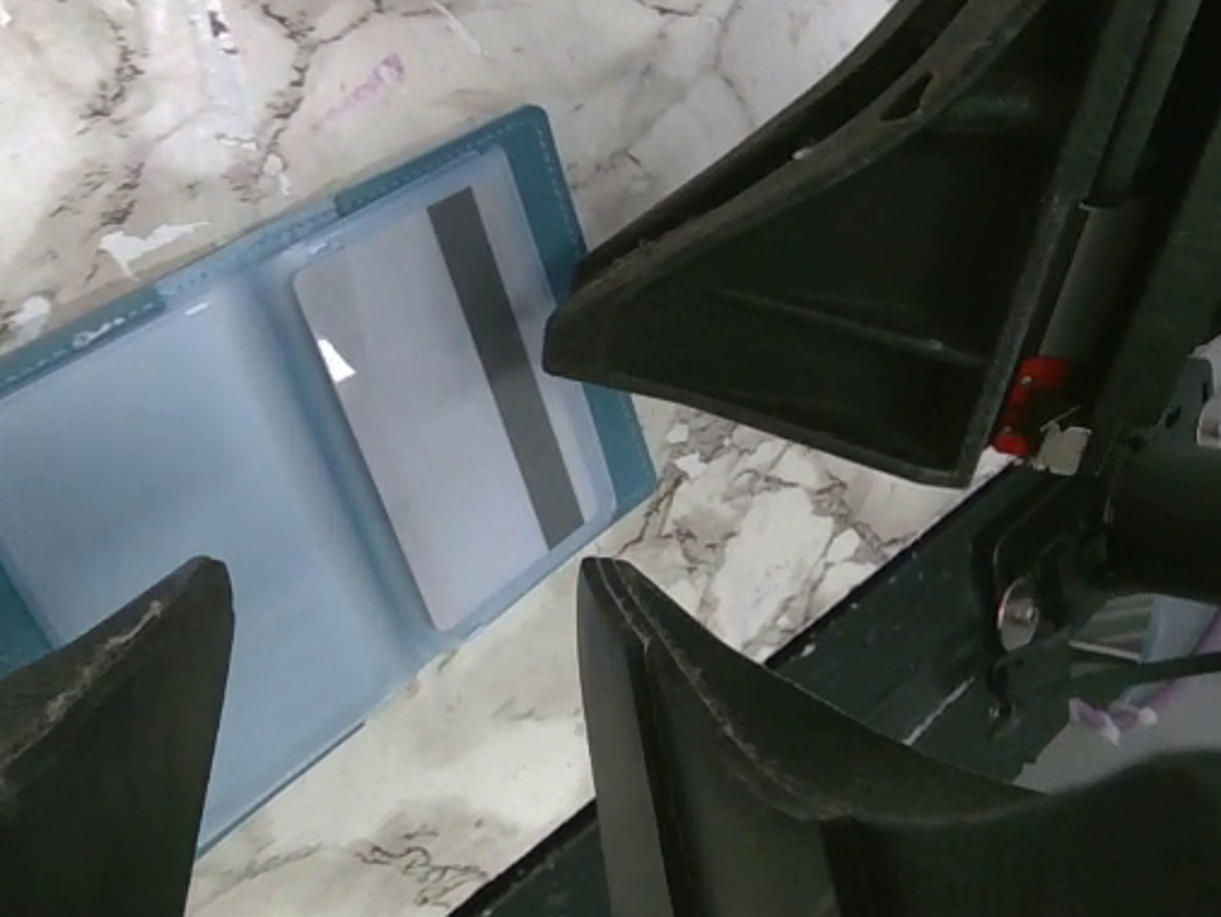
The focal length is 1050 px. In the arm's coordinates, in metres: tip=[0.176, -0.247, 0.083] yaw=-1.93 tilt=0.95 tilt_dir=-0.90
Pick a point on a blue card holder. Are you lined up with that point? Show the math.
Blue card holder: pixel (295, 418)
Spot straight below the gripper: (225, 520)
Offset right in the image ≈ 0.015 m
Offset up in the image ≈ 0.019 m
Image right, in the arm's axes = (cos(yaw), sin(yaw)) = (cos(-1.93), sin(-1.93)) = (-0.352, -0.936)
Image up, in the arm's axes = (-sin(yaw), cos(yaw)) = (0.936, -0.352)
Move = offset right · image right + offset up · image up = 0.015 · (-0.352, -0.936) + 0.019 · (0.936, -0.352) = (0.013, -0.021) m
New position = tip + move = (0.176, -0.247) + (0.013, -0.021) = (0.189, -0.268) m
Distance to move = √(0.013² + (-0.021)²) = 0.025 m
Lined up (within 0.02 m)? 0.025 ≥ 0.02, so no
